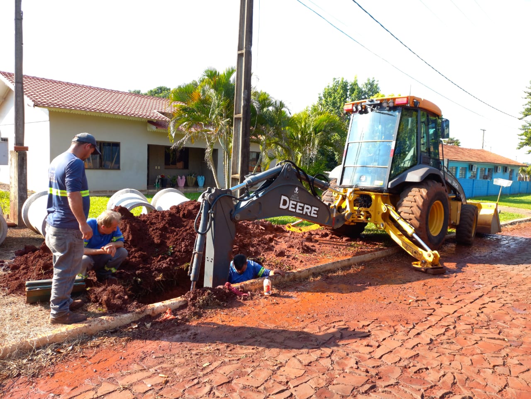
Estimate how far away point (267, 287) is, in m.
5.449
